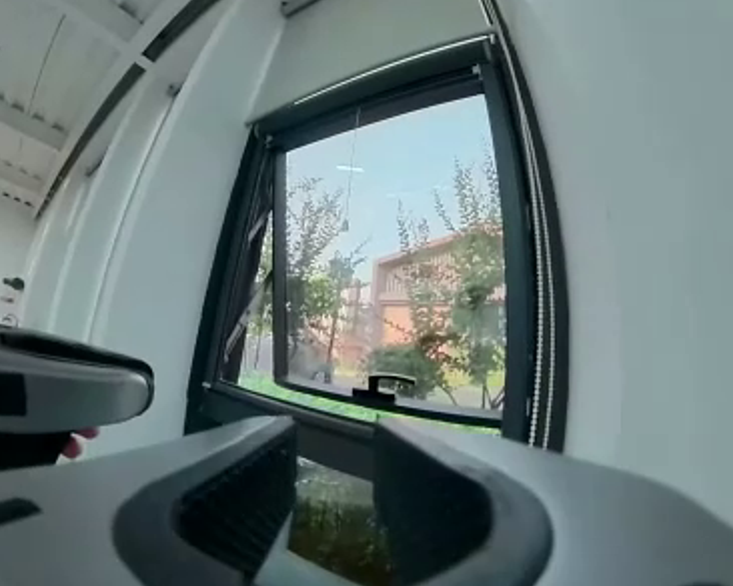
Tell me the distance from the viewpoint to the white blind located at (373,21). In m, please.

0.679m

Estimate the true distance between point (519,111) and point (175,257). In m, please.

0.793m

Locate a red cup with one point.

not found

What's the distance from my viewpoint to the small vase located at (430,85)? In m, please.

not in the image

